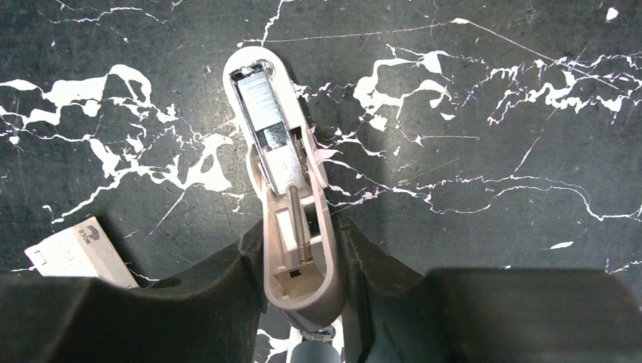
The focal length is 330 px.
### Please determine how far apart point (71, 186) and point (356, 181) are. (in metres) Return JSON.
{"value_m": 0.141}

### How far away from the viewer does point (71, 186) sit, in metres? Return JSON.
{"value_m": 0.161}

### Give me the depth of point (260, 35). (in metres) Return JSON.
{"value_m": 0.142}

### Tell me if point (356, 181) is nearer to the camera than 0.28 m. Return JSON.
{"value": true}

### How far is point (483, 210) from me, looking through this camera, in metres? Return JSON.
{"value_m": 0.155}

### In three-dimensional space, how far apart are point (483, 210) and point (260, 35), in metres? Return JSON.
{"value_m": 0.130}

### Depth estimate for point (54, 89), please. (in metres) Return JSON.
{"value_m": 0.150}

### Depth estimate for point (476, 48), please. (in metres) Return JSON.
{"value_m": 0.139}

